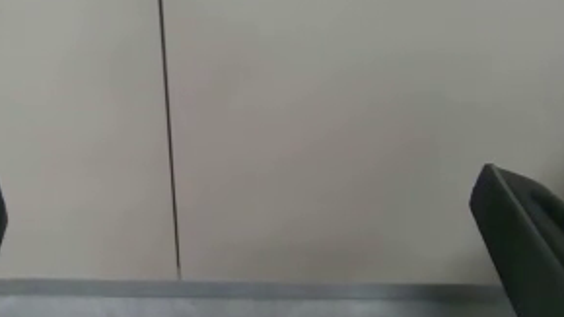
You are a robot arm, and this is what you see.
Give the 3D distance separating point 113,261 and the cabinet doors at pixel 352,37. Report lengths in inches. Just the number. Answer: 13.8
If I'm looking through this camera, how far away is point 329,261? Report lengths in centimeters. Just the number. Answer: 70.4
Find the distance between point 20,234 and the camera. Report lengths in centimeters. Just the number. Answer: 62.8
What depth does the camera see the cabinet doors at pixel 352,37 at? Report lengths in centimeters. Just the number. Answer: 51.1
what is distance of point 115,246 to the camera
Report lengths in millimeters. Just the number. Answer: 654
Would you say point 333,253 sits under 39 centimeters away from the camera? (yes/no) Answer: no
